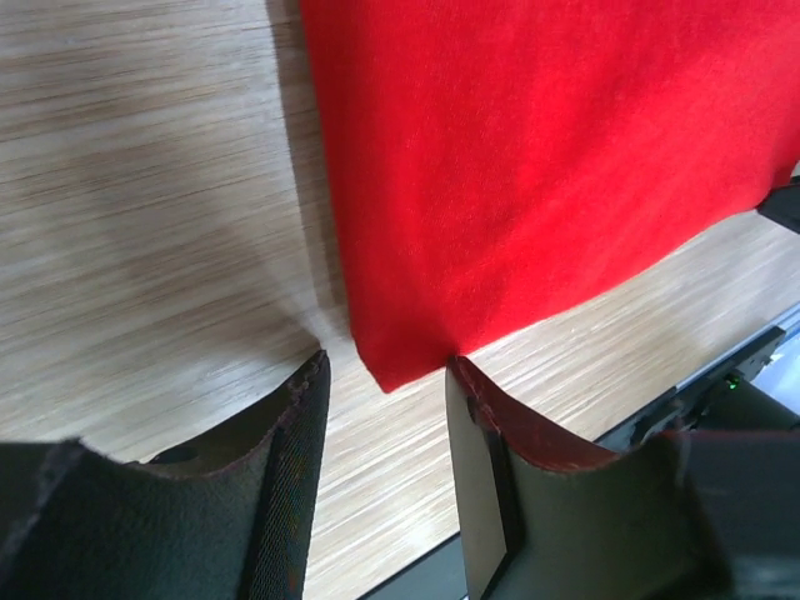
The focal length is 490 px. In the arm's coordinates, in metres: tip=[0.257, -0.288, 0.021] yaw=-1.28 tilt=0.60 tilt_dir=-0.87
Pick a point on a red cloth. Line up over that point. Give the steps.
Red cloth: at (526, 150)
Spot straight below the gripper: (387, 359)
Offset right in the picture ≈ 0.042 m
Offset up in the picture ≈ 0.059 m
Picture right, in the arm's axes = (cos(yaw), sin(yaw)) = (cos(-1.28), sin(-1.28)) = (0.287, -0.958)
Picture up, in the arm's axes = (-sin(yaw), cos(yaw)) = (0.958, 0.287)
Move = offset right × picture right + offset up × picture up = 0.042 × (0.287, -0.958) + 0.059 × (0.958, 0.287) = (0.069, -0.023) m
New position = tip + move = (0.257, -0.288) + (0.069, -0.023) = (0.326, -0.311) m
Distance to move = √(0.069² + (-0.023)²) = 0.073 m
Lined up to begin with (within 0.02 m)? 0.073 ≥ 0.02, so no
